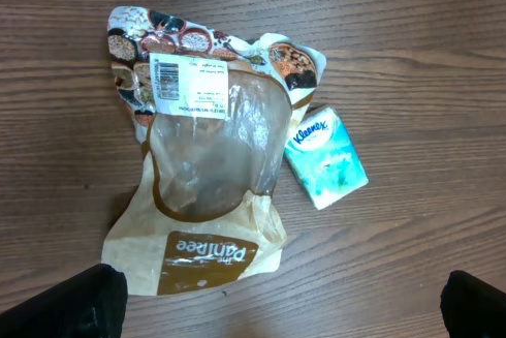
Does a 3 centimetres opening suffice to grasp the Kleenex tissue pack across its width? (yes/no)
no
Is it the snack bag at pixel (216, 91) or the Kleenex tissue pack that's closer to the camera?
the snack bag
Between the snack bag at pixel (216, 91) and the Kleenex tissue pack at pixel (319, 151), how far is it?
approximately 9.8 centimetres
